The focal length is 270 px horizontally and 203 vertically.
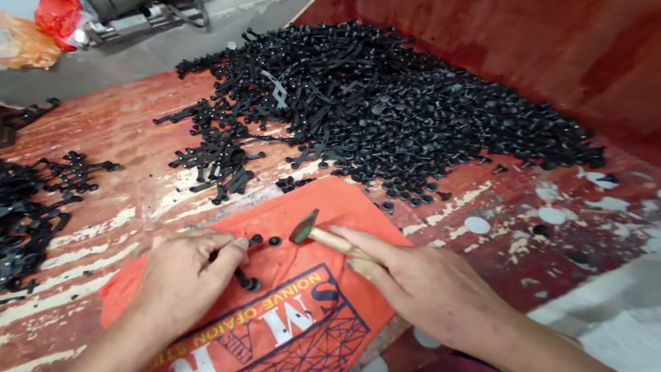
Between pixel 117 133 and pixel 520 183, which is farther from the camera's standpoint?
pixel 117 133

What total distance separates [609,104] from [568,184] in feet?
0.512

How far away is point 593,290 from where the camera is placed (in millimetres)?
642

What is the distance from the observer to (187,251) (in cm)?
24.0

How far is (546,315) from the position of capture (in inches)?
23.99

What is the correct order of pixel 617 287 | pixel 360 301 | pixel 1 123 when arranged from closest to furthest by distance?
1. pixel 360 301
2. pixel 1 123
3. pixel 617 287

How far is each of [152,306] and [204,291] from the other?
3.9 centimetres

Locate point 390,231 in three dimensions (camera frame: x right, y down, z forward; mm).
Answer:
(69, 70, 363)

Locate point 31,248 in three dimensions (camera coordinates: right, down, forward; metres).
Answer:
(-0.438, 0.124, 0.362)

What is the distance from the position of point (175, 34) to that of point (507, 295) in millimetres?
817

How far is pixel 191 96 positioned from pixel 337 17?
468mm

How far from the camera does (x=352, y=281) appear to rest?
0.327 meters

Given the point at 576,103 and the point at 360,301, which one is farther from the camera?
the point at 576,103

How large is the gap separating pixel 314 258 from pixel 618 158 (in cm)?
45.5

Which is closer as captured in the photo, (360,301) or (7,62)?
(360,301)

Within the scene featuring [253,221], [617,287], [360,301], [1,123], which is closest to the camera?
[360,301]

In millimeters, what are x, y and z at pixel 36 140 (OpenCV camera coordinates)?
(-609, -119, 468)

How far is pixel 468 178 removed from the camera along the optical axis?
0.415m

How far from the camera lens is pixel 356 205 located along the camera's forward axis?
0.372 metres

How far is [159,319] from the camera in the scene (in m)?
0.211

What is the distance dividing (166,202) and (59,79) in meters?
0.513

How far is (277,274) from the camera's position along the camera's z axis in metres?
0.328

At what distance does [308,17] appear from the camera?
60.4 cm
